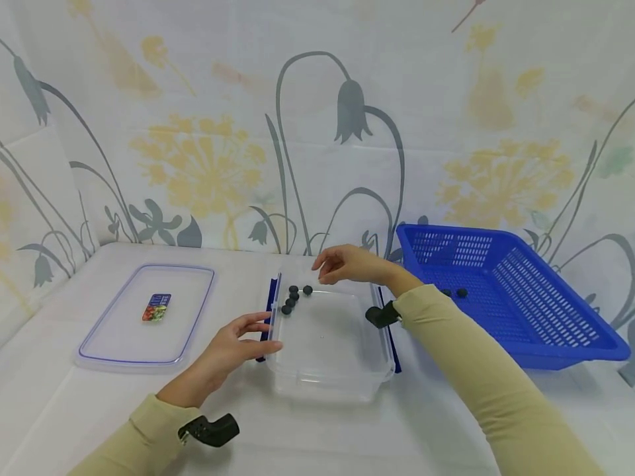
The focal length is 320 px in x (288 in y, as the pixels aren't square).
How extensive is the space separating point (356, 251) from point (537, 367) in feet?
1.20

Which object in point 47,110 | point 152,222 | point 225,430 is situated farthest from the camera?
point 152,222

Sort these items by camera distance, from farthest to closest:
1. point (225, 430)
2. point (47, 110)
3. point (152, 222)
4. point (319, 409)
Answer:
point (152, 222) > point (47, 110) > point (319, 409) > point (225, 430)

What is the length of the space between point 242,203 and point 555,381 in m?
0.64

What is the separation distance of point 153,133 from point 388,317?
535 millimetres

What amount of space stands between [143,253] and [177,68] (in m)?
0.44

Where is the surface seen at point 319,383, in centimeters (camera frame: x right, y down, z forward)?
(0.3, 24.7, 48.9)

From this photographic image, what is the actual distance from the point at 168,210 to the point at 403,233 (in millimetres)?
515

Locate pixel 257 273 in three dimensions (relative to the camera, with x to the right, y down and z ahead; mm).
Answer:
(-128, 86, 680)

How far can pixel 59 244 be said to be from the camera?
22.62 inches

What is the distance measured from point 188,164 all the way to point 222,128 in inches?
4.37

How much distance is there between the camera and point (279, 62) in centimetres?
49.2

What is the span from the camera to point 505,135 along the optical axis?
61.1 cm

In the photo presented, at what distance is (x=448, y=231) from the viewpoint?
0.75m

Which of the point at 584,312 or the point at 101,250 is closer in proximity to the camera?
the point at 584,312

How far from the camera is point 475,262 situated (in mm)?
785

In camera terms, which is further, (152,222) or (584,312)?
(152,222)

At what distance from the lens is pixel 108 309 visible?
548mm

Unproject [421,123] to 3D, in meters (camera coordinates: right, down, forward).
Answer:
(0.182, -0.224, 0.581)

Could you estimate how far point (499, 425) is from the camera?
12.09 inches

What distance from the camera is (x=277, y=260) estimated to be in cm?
73.9

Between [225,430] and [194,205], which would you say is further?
[194,205]

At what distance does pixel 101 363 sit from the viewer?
1.529 feet
